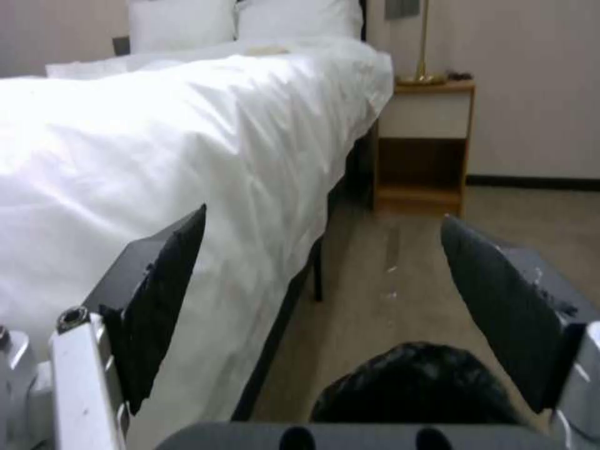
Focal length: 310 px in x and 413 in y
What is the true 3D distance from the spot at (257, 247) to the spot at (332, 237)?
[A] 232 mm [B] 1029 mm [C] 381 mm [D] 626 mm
[B]
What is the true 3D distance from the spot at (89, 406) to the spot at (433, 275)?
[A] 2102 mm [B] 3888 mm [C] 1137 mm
[C]
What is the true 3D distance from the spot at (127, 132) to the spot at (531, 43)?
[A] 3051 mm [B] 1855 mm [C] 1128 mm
[B]
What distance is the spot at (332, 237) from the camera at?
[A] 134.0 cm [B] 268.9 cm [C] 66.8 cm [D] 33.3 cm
[A]
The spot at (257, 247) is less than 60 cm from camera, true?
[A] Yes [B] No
[A]
